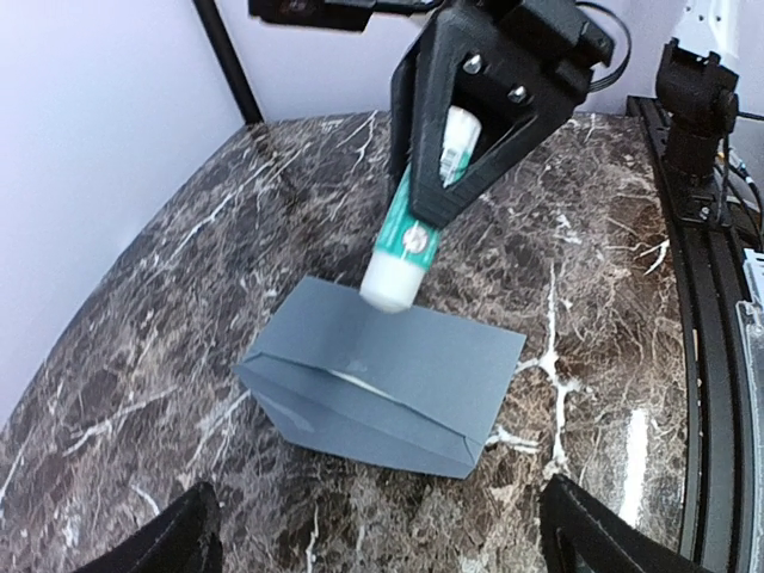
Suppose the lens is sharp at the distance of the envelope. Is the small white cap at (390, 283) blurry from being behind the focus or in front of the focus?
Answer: in front of the focus
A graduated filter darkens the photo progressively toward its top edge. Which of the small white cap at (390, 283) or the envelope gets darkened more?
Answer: the small white cap
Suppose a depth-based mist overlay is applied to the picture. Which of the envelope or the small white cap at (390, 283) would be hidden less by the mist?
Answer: the small white cap
